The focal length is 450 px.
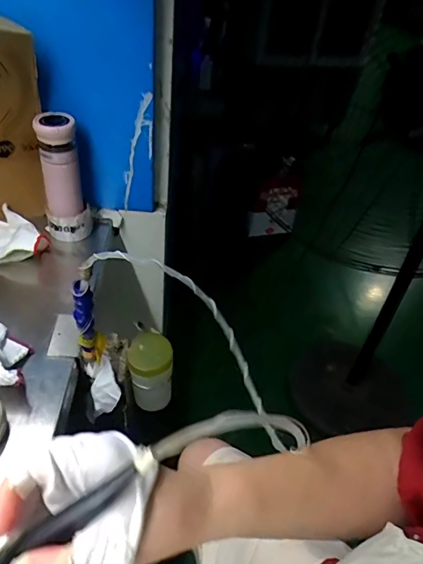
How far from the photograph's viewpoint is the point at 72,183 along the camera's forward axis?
83.5cm

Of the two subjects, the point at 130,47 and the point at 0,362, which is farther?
the point at 130,47

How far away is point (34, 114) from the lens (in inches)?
30.45

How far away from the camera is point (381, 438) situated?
1.207 ft

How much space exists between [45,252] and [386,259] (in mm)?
1478

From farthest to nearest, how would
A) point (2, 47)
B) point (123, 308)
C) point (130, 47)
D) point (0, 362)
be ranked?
point (123, 308) > point (130, 47) > point (2, 47) > point (0, 362)

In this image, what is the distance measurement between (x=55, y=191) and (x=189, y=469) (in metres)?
0.675

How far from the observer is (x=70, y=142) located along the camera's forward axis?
78.9cm

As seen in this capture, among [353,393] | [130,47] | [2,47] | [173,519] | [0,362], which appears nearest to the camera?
[173,519]

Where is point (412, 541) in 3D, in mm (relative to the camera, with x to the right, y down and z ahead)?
(102, 131, 226)

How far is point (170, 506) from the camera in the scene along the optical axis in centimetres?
27.0

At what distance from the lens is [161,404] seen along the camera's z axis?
80.4 cm

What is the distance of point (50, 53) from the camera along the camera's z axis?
0.781 meters

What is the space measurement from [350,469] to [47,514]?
215 mm

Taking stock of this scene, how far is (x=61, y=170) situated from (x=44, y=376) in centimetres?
37.9

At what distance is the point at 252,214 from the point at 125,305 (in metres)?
1.368

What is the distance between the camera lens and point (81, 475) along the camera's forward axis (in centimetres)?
25.6

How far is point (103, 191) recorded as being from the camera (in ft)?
3.072

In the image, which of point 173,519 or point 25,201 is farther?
point 25,201

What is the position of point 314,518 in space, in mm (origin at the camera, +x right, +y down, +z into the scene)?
(73, 168, 316)

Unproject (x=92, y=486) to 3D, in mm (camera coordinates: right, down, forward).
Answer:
(-69, 118, 258)

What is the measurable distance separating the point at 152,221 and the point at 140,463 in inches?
30.11

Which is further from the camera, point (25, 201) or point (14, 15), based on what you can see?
point (25, 201)
